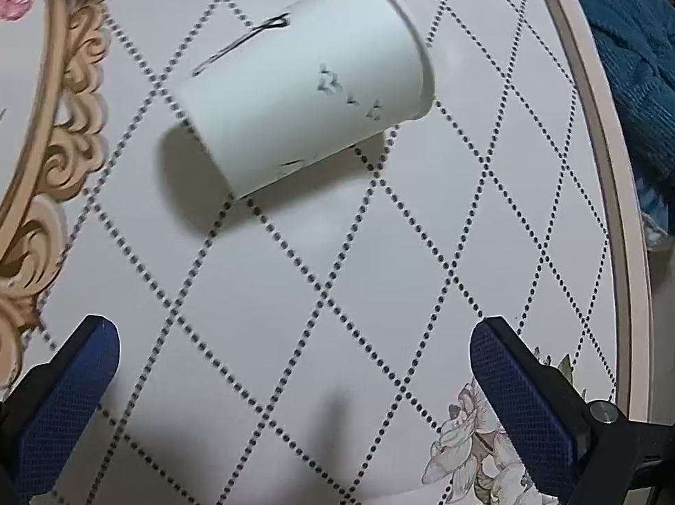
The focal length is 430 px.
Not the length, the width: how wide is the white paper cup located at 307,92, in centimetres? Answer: 5.7 centimetres
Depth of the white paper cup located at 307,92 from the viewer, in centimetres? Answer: 14.3 centimetres
